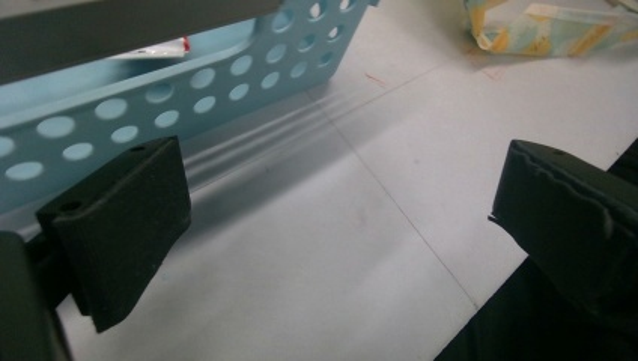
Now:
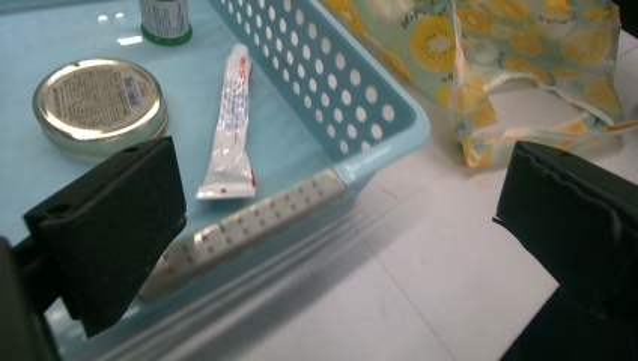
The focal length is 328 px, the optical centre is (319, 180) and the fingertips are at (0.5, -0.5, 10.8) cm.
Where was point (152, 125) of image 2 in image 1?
out of view
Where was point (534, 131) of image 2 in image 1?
[564, 12]
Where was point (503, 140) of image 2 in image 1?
[523, 19]
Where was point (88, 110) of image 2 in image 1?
out of view
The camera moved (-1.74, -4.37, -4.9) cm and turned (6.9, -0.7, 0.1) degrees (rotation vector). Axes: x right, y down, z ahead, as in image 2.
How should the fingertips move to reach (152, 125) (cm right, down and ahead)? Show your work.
Match in image 1: out of view, so can't triangulate
Depth by eye ≈ 20.1 cm
Right of the camera = (x - centre x) · depth / focal length = (152 - 319) · 20.1 / 328 = -10.2 cm
Down from the camera = (y - centre y) · depth / focal length = (125 - 180) · 20.1 / 328 = -3.4 cm
Offset = (right, down, depth) - fingertips = (-10.2, -3.4, 20.1) - (0.5, -0.5, 10.8) = (-10.7, -2.9, 9.3) cm
Would closing now pinch that exact spot? no
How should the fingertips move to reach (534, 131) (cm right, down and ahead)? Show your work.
Match in image 1: (564, 12)
Lens distortion: small
Corrected for the turn = (564, 12) rotated by (-6.9, 0.7, -0.1) degrees = (557, 58)
Shift in y = 58 - 131 = -73 px
Pixels from centre = 58 - 180 = -122 px
Depth = (focal length · move down - pixels from centre · move ahead) / shift = (328 · (-4.37) - (-122) · (-4.9)) / (-73) = (-1433.36 - 597.8) / (-73) = -2031.16 / (-73) = 27.8 cm
Right of the camera ≈ 18.5 cm
Down from the camera ≈ -4.2 cm
Offset = (right, down, depth) - fingertips = (18.5, -4.2, 27.8) - (0.5, -0.5, 10.8) = (18.0, -3.7, 17.0) cm
Would closing now pinch that exact spot? no
